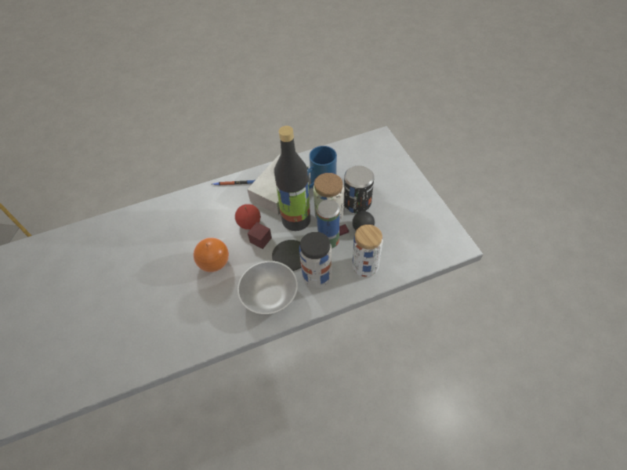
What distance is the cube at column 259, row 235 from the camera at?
108 cm.
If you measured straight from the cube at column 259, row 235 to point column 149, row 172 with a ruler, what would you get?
158 cm.
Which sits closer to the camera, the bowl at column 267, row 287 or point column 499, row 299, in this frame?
The bowl at column 267, row 287.
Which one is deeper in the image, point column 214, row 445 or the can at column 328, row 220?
Point column 214, row 445.
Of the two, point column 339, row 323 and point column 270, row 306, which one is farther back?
Point column 339, row 323.
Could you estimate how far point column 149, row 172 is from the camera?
243 cm.
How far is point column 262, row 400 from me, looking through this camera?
170 cm.
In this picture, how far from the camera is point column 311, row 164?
114 cm.
